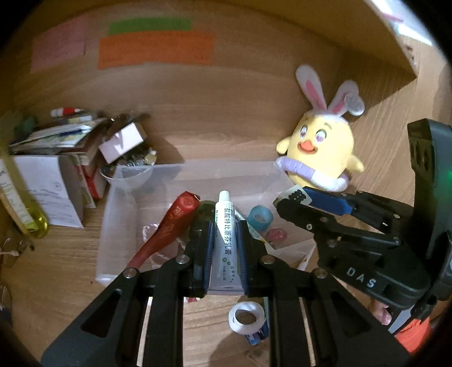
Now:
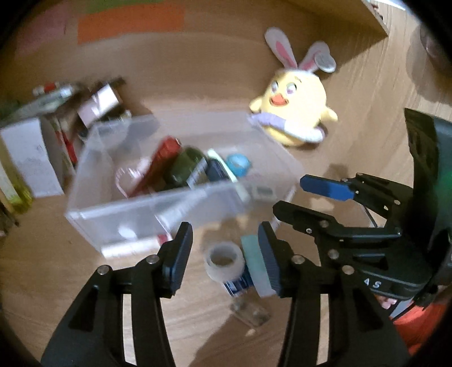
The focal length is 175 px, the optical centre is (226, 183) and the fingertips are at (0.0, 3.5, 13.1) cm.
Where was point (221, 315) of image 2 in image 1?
[239, 360]
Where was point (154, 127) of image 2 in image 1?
[178, 171]
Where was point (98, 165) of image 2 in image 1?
[122, 210]
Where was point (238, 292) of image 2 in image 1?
[256, 342]
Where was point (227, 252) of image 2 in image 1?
[250, 310]
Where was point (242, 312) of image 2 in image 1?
[257, 358]
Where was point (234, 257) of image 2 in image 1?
[257, 316]
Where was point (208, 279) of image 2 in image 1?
[230, 332]
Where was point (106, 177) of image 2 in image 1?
[129, 220]
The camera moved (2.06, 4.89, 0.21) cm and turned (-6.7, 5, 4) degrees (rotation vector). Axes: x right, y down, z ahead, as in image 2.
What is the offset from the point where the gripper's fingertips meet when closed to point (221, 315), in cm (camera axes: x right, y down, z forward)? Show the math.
Same point in image 1: (239, 360)
Lens distortion: too large to triangulate
Estimated depth ≈ 13.6 cm
Right of the camera ≈ -0.4 cm
Down from the camera ≈ 13.2 cm
Offset = (right, down, depth) - fingertips = (-0.4, 13.2, 13.6) - (0.0, 3.5, 13.1) = (-0.4, 9.7, 0.5) cm
Between the fingers? no
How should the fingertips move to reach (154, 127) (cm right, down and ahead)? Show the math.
Same point in image 1: (178, 171)
Lens distortion: too large to triangulate
Estimated depth ≈ 24.3 cm
Right of the camera ≈ -11.1 cm
Down from the camera ≈ -8.6 cm
Offset = (right, down, depth) - fingertips = (-11.1, -8.6, 24.3) - (0.0, 3.5, 13.1) = (-11.1, -12.1, 11.2) cm
Between the fingers? no
